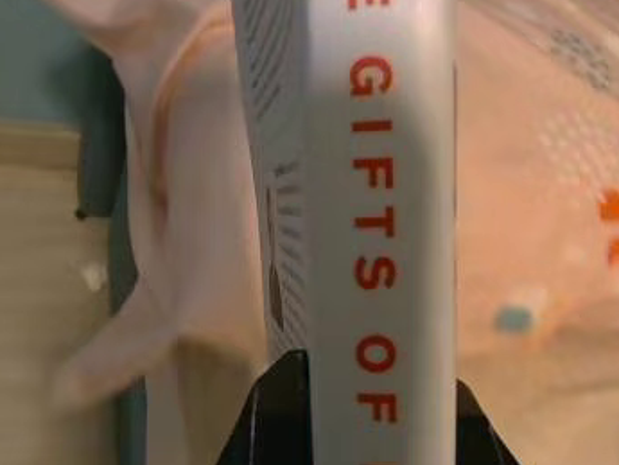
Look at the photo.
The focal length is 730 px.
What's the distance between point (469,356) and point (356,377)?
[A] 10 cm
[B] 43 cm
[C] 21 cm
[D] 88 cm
B
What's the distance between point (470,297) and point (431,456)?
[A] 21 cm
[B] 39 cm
B
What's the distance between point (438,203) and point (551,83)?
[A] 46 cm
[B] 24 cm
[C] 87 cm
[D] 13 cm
A
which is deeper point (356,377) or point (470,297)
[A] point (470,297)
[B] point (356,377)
A
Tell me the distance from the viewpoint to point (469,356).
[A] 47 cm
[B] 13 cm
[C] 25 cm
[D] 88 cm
A
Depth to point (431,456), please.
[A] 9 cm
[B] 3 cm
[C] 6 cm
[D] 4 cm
C
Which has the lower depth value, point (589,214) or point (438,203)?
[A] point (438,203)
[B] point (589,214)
A
